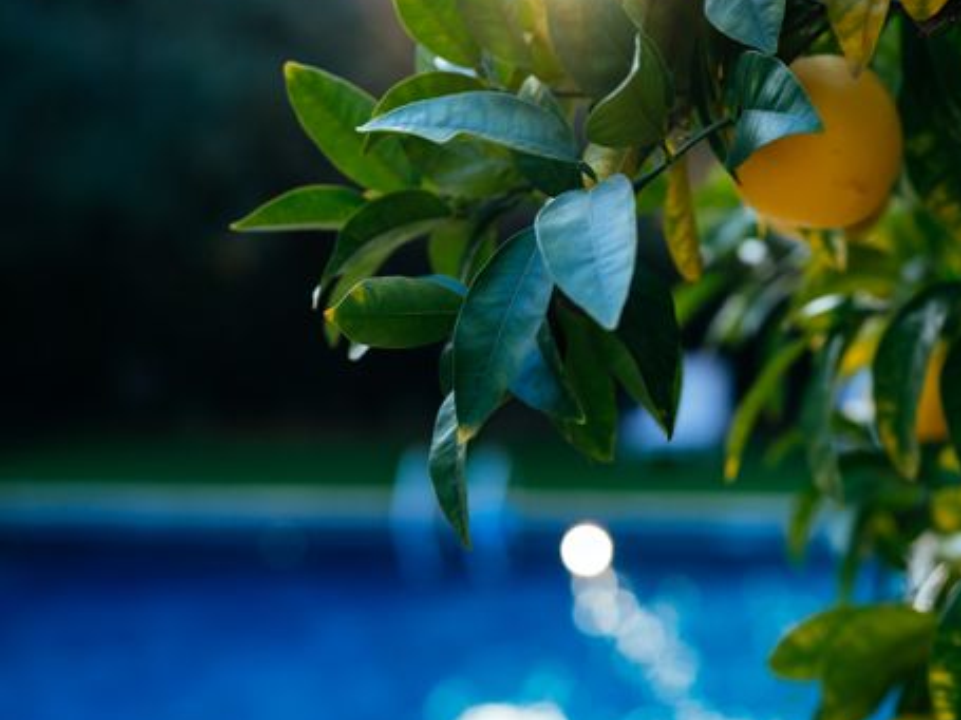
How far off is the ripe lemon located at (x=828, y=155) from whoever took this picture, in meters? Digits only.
0.876

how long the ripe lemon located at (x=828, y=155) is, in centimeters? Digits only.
6.9

